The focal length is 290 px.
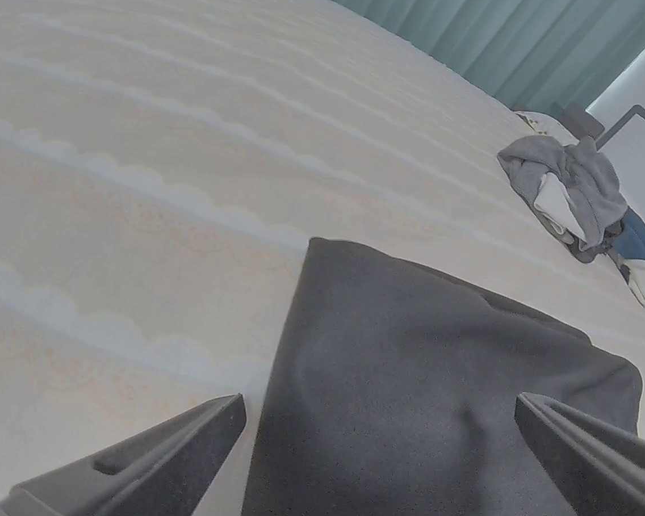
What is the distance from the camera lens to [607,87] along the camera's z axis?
999 mm

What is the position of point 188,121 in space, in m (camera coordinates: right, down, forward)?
(-0.093, -0.091, 0.185)

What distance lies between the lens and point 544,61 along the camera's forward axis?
3.489ft

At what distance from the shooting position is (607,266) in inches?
16.19

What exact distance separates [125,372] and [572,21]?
1.89 meters

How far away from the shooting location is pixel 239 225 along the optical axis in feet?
0.51

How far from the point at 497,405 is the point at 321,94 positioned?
309 millimetres

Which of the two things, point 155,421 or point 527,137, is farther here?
point 527,137

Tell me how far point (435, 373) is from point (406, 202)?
0.15 m

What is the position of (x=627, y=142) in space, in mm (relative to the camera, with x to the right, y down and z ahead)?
(1325, -533, 818)

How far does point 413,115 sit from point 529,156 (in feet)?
0.71

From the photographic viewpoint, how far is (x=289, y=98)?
0.26 m

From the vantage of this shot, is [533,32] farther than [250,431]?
Yes

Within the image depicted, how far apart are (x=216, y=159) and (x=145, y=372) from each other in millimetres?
126

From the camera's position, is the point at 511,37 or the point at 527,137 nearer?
the point at 527,137

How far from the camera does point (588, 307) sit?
0.27m

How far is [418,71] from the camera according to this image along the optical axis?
612 millimetres

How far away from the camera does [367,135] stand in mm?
272

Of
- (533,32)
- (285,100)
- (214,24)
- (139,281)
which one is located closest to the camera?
(139,281)

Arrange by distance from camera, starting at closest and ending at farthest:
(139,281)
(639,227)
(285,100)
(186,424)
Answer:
(186,424), (139,281), (285,100), (639,227)

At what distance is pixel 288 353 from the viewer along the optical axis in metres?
0.11

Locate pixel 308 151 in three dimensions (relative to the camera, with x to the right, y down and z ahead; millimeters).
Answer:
(-12, -79, 215)

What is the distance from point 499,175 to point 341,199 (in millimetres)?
324
